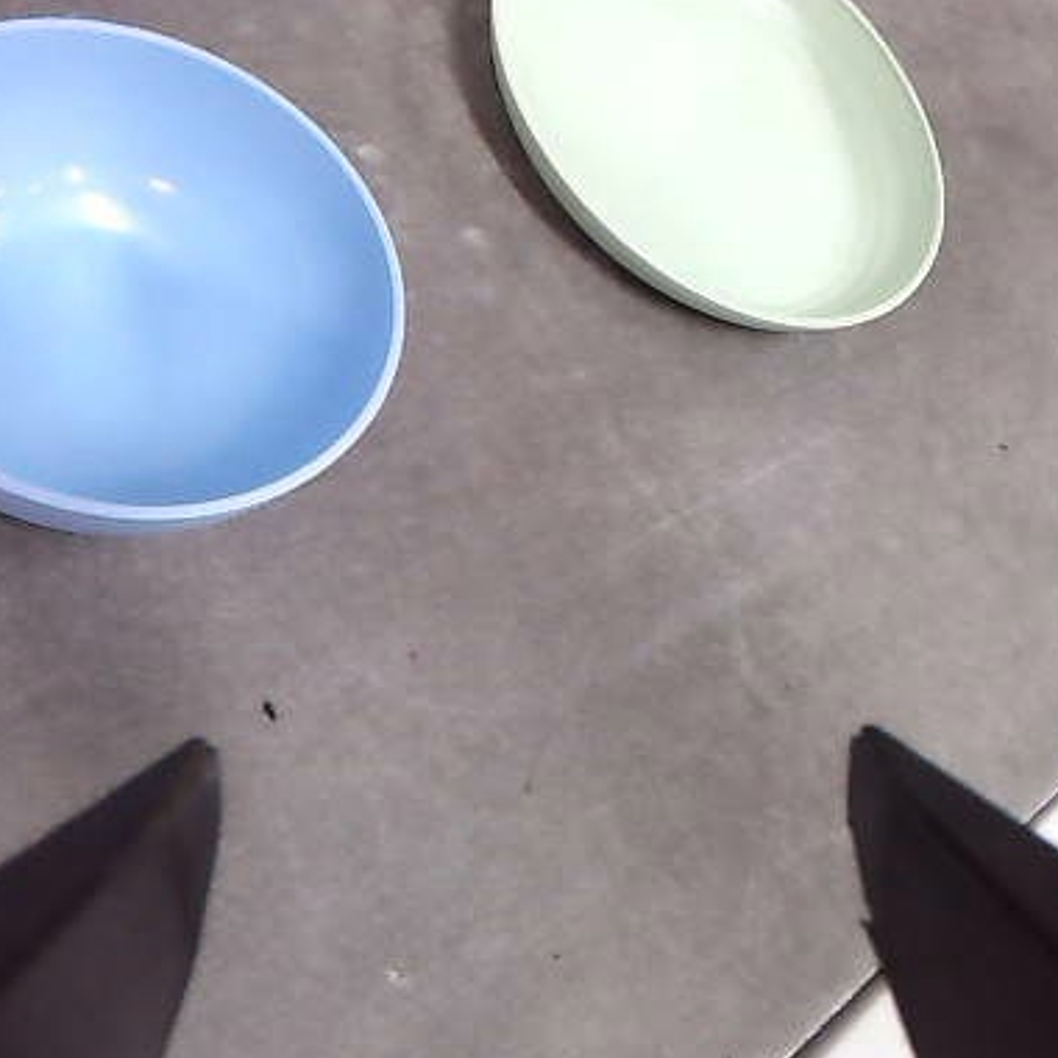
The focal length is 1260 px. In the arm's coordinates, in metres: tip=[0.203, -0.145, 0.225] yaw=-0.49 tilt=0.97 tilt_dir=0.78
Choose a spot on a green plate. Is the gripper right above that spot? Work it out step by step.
Green plate: pixel (714, 98)
Where the gripper would land: (179, 1041)
Gap right in the image ≈ 0.157 m
Gap up in the image ≈ 0.348 m
Image right, in the arm's axes = (cos(yaw), sin(yaw)) = (cos(-0.49), sin(-0.49)) = (0.882, -0.471)
Image up, in the arm's axes = (-sin(yaw), cos(yaw)) = (0.471, 0.882)
Move = gap right × image right + gap up × image up = 0.157 × (0.882, -0.471) + 0.348 × (0.471, 0.882) = (0.302, 0.233) m
Goal = tip + move = (0.203, -0.145) + (0.302, 0.233) = (0.505, 0.088) m
Length of the move = √(0.302² + 0.233²) = 0.381 m
Lined up (within 0.02 m)? 0.381 ≥ 0.02, so no
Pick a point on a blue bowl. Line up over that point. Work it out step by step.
Blue bowl: pixel (101, 271)
Where the gripper would land: (179, 1041)
Gap right in the image ≈ -0.051 m
Gap up in the image ≈ 0.183 m
Image right, in the arm's axes = (cos(yaw), sin(yaw)) = (cos(-0.49), sin(-0.49)) = (0.882, -0.471)
Image up, in the arm's axes = (-sin(yaw), cos(yaw)) = (0.471, 0.882)
Move = gap right × image right + gap up × image up = -0.051 × (0.882, -0.471) + 0.183 × (0.471, 0.882) = (0.041, 0.185) m
Goal = tip + move = (0.203, -0.145) + (0.041, 0.185) = (0.244, 0.040) m
Length of the move = √(0.041² + 0.185²) = 0.189 m
Already lined up (within 0.02 m)? 0.189 ≥ 0.02, so no
